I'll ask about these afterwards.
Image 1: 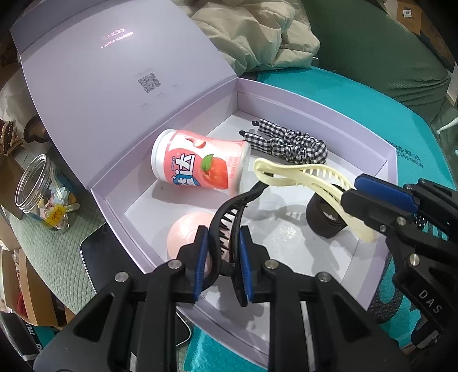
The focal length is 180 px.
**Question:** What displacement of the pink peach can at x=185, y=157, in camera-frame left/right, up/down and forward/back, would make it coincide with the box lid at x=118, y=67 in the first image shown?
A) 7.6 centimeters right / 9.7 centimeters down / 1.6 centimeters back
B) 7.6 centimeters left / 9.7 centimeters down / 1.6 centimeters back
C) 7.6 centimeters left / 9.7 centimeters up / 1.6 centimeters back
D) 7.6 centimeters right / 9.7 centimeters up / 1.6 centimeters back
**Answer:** C

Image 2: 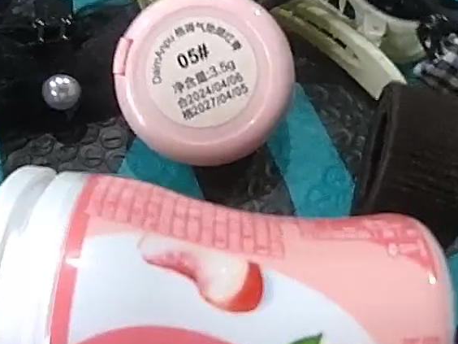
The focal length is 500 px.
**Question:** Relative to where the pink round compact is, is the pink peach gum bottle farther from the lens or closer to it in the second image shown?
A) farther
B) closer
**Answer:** B

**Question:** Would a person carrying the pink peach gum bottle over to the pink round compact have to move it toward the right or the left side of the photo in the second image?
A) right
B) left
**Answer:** A

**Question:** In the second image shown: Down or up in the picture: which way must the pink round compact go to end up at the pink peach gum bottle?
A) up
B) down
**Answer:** B

